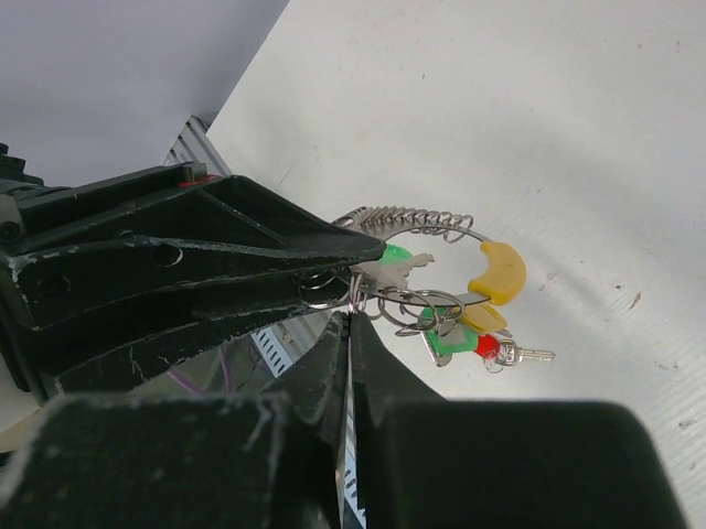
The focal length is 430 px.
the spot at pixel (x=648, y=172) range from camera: 356mm
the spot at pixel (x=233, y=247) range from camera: 150mm
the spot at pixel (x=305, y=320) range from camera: 548mm
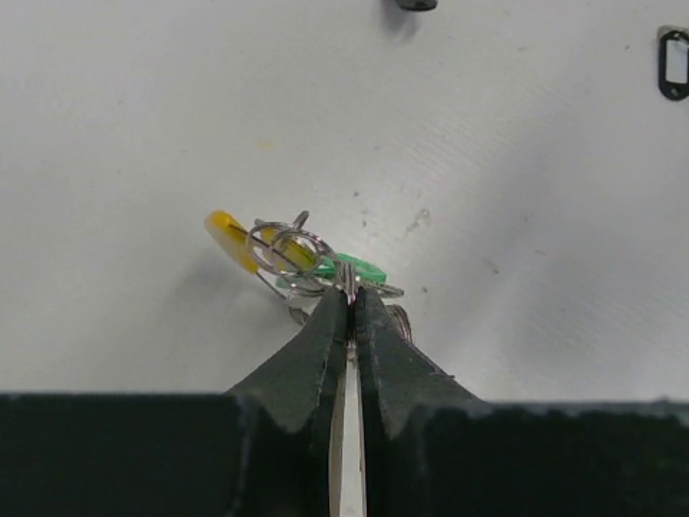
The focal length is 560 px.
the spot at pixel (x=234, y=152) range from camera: 295mm
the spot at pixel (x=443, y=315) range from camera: 300mm
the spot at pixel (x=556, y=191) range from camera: 324mm
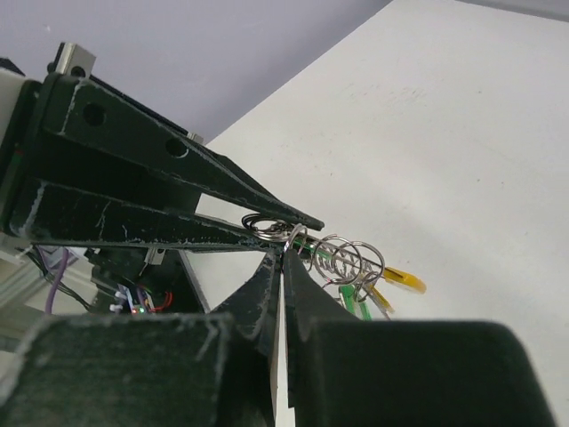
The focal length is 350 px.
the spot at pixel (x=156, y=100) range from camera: 697mm
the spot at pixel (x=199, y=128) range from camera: 780mm
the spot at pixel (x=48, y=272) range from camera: 729mm
